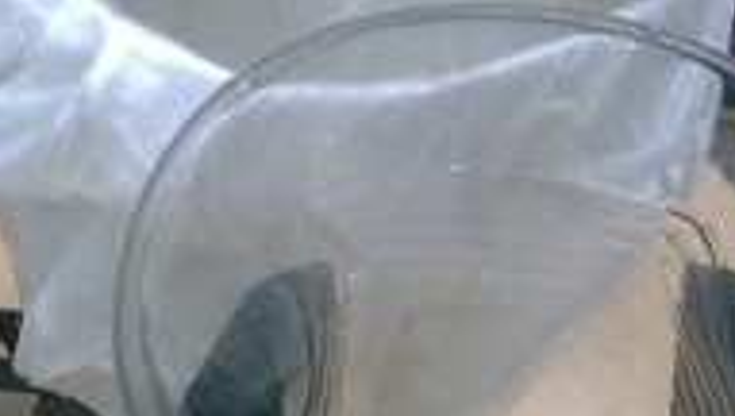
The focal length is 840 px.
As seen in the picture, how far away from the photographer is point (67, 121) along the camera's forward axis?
0.198 m

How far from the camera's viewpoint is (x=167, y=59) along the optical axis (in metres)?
0.186

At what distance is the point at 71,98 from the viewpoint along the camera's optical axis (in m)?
0.196

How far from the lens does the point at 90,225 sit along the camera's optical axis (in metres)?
0.224

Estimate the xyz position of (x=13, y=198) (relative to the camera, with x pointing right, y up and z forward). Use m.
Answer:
(-0.088, 0.002, 0.217)

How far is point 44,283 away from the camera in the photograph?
0.827 feet

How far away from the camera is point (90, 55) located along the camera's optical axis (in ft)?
0.633

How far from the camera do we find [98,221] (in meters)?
0.220

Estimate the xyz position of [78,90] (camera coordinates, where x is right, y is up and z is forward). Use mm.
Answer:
(-64, 26, 195)

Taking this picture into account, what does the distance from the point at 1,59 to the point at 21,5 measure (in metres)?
0.014

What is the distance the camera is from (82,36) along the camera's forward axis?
0.638ft
